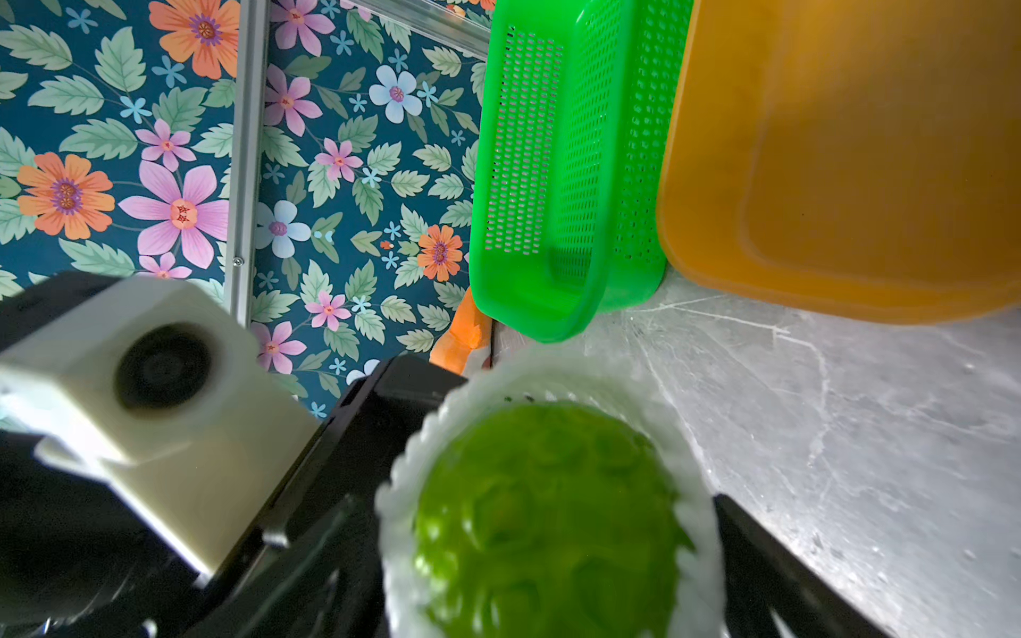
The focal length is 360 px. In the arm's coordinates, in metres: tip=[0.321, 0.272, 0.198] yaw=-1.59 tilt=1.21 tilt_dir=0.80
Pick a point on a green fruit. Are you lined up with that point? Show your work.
Green fruit: pixel (551, 535)
Going straight down, the gripper lands at: (863, 464)
Gap right in the image ≈ 0.032 m, after correcting for the viewing angle (in raw pixels, the point is left of the landing spot)
Gap up in the image ≈ 0.006 m, after correcting for the viewing angle (in raw pixels, the point is below the landing spot)
Image right, in the arm's axes = (cos(yaw), sin(yaw)) = (cos(-1.59), sin(-1.59)) = (-0.019, -1.000)
Image up, in the arm's axes = (-sin(yaw), cos(yaw)) = (1.000, -0.019)
Move = gap right * image right + gap up * image up = 0.032 * (-0.019, -1.000) + 0.006 * (1.000, -0.019) = (0.005, -0.032) m
Target = tip + move = (0.321, 0.272) + (0.005, -0.032) = (0.326, 0.240) m
Length of the move = sqrt(0.005^2 + (-0.032)^2) = 0.032 m
Lined up (within 0.02 m)? 0.032 >= 0.02, so no
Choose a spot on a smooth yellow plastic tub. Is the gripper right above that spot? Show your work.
Smooth yellow plastic tub: pixel (842, 182)
Going straight down, the gripper lands at: (863, 464)
Gap right in the image ≈ 0.016 m, after correcting for the viewing angle (in raw pixels, the point is left of the landing spot)
Gap up in the image ≈ 0.134 m
Image right, in the arm's axes = (cos(yaw), sin(yaw)) = (cos(-1.59), sin(-1.59)) = (-0.019, -1.000)
Image up, in the arm's axes = (-sin(yaw), cos(yaw)) = (1.000, -0.019)
Move = gap right * image right + gap up * image up = 0.016 * (-0.019, -1.000) + 0.134 * (1.000, -0.019) = (0.134, -0.019) m
Target = tip + move = (0.321, 0.272) + (0.134, -0.019) = (0.455, 0.253) m
Length of the move = sqrt(0.134^2 + (-0.019)^2) = 0.135 m
Lined up (within 0.02 m)? 0.135 >= 0.02, so no
